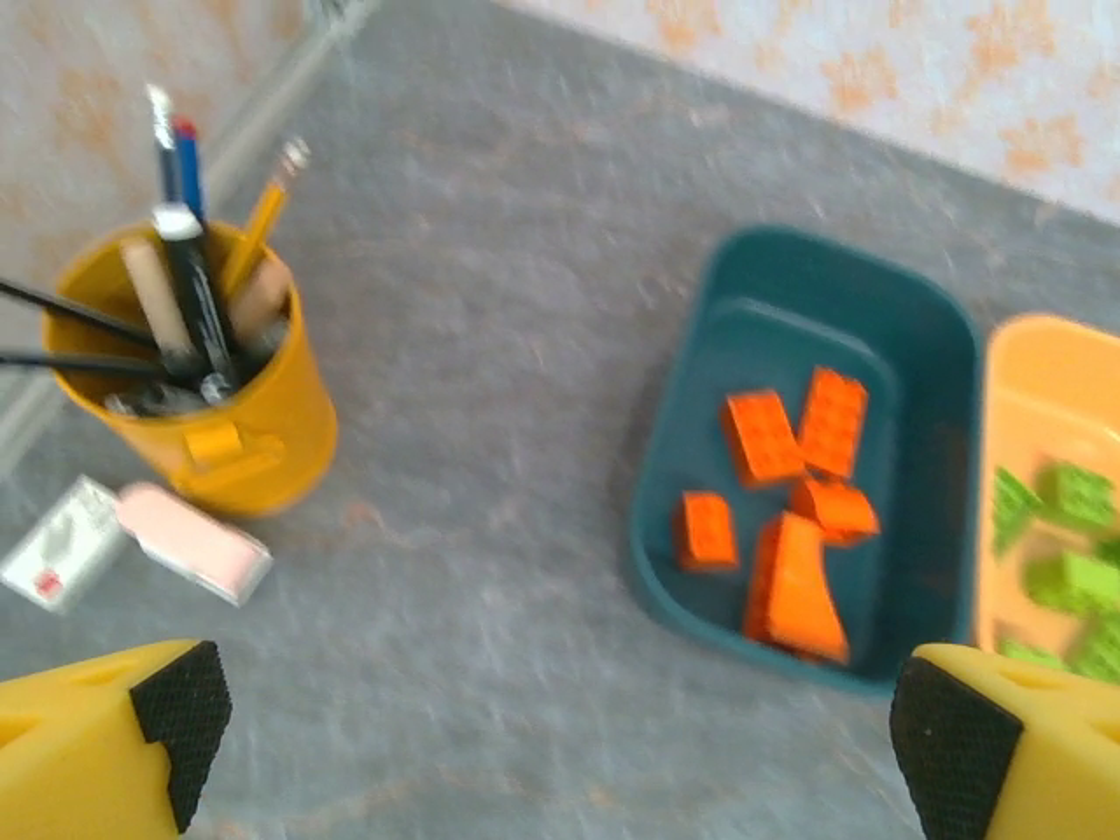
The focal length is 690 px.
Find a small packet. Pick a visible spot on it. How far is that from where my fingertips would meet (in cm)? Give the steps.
Where the fingertips would meet: at (560, 676), depth ≈ 9.4 cm
Small packet: at (62, 543), depth ≈ 31.7 cm
Ahead = object depth − fingertip depth = 31.7 − 9.4 = 22.3 cm
Right of the fingertips ≈ -22.9 cm
Down from the fingertips ≈ 2.2 cm
Distance = √(ahead² + right² + down²) = √(22.3² + (-22.9)² + 2.2²) = 32.0 cm
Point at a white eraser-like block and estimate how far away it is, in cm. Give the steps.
Pixel: (193, 543)
Edges: (115, 500), (259, 579)
Apparent size = √((259 − 115)² + (579 − 500)²) = 164 px
Physical size ≈ 7.2 cm
Depth = focal length × physical size ÷ apparent size = 690 × 7.2 ÷ 164 = 30.3 cm
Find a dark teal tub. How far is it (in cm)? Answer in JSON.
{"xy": [676, 525], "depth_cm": 36.9}
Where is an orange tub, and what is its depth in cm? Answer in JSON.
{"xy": [1024, 420], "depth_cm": 43.8}
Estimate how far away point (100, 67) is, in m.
0.397
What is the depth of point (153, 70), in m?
0.435
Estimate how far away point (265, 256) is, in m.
0.286
